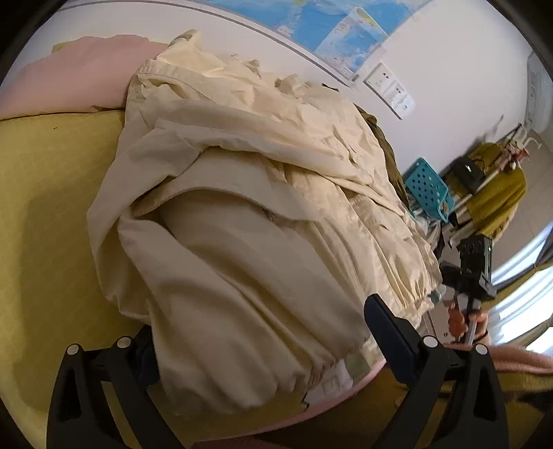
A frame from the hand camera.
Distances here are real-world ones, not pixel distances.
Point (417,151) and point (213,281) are 105.3cm apart.
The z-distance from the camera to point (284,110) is 22.4cm.
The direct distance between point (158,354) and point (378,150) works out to 49.1cm.
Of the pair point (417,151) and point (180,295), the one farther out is point (417,151).
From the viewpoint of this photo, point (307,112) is 24.5cm away.
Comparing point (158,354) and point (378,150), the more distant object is point (378,150).
